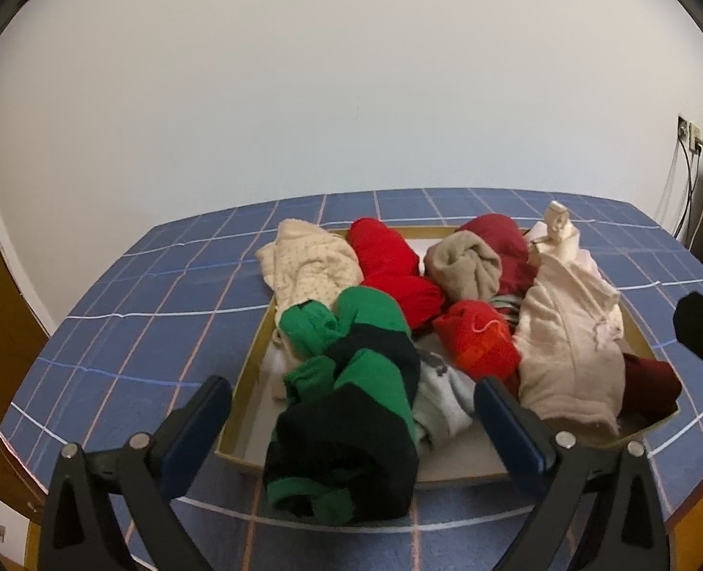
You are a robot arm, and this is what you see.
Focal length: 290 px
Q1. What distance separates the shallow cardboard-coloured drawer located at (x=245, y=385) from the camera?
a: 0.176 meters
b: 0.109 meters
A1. a: 0.176 meters

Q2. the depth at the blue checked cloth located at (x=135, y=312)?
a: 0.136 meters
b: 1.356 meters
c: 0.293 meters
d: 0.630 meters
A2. c: 0.293 meters

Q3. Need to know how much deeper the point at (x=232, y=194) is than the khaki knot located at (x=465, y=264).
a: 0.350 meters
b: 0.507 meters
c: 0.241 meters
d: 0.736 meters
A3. a: 0.350 meters

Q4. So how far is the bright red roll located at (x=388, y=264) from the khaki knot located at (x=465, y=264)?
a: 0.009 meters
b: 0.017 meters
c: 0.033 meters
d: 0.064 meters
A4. d: 0.064 meters

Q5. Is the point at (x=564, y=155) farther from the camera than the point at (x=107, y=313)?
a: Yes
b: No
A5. a: Yes

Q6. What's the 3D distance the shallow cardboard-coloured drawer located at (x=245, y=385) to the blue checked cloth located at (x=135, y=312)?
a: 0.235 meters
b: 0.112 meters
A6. a: 0.235 meters

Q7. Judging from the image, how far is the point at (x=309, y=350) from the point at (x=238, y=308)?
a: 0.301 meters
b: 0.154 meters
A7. b: 0.154 meters

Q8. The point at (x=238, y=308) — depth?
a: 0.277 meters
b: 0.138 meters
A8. a: 0.277 meters

